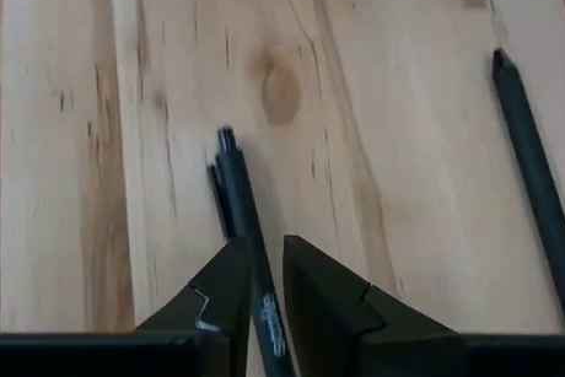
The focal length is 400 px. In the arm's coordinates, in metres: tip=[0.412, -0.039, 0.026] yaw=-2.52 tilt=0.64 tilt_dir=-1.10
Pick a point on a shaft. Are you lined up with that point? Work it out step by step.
Shaft: pixel (261, 292)
Where the gripper would land if lowered straight down: (255, 266)
Offset right in the picture ≈ 0.001 m
Offset up in the picture ≈ -0.008 m
Picture right, in the arm's axes = (cos(yaw), sin(yaw)) = (cos(-2.52), sin(-2.52)) = (-0.813, -0.582)
Picture up, in the arm's axes = (-sin(yaw), cos(yaw)) = (0.582, -0.813)
Move = offset right · picture right + offset up · picture up = 0.001 · (-0.813, -0.582) + (-0.008) · (0.582, -0.813) = (-0.005, 0.006) m
Goal = tip + move = (0.412, -0.039) + (-0.005, 0.006) = (0.407, -0.033) m
Distance to move = √((-0.005)² + 0.006²) = 0.008 m
Lined up (within 0.02 m)? 0.008 < 0.02, so yes
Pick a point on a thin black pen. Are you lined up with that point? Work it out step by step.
Thin black pen: pixel (241, 195)
Where the gripper would land if lowered straight down: (255, 266)
Offset right in the picture ≈ -0.005 m
Offset up in the picture ≈ 0.026 m
Picture right, in the arm's axes = (cos(yaw), sin(yaw)) = (cos(-2.52), sin(-2.52)) = (-0.813, -0.582)
Picture up, in the arm's axes = (-sin(yaw), cos(yaw)) = (0.582, -0.813)
Move = offset right · picture right + offset up · picture up = -0.005 · (-0.813, -0.582) + 0.026 · (0.582, -0.813) = (0.019, -0.018) m
Goal = tip + move = (0.412, -0.039) + (0.019, -0.018) = (0.431, -0.057) m
Distance to move = √(0.019² + (-0.018)²) = 0.026 m
Lined up (within 0.02 m)? 0.026 ≥ 0.02, so no
